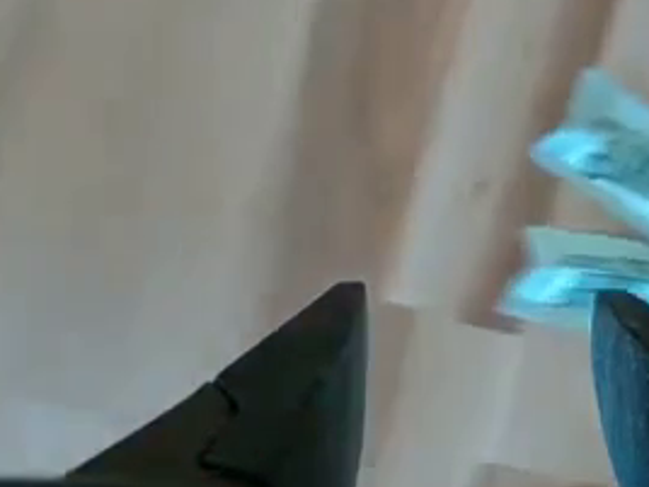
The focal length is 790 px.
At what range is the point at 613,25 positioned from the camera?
0.738 feet

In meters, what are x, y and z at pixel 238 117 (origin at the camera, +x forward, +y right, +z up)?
(0.213, -0.022, 0.034)

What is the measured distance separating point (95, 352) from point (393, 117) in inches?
3.98

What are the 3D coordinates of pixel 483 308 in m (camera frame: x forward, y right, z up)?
(0.230, 0.047, -0.019)

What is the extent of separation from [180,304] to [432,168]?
0.258ft

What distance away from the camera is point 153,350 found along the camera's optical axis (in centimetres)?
21.8

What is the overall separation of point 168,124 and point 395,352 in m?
0.09

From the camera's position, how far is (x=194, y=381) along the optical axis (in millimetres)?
220

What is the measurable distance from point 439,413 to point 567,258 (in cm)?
6.0

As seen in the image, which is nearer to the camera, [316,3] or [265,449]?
[265,449]

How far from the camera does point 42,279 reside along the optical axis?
0.692 ft

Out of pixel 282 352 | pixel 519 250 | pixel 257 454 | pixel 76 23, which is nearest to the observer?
pixel 257 454

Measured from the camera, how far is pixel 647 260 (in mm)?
235

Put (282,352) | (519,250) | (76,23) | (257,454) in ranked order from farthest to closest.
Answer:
(519,250)
(76,23)
(282,352)
(257,454)

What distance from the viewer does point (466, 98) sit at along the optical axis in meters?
0.22

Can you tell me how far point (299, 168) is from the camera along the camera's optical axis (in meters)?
0.22

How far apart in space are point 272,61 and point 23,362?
0.10 m

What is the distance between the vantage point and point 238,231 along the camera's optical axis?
0.712ft

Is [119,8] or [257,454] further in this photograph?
[119,8]

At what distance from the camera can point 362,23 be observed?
21.4 cm

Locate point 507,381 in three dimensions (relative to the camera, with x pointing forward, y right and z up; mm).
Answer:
(234, 55, -42)

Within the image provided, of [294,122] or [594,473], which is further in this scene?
[594,473]

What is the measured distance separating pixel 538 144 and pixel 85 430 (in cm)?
14.8
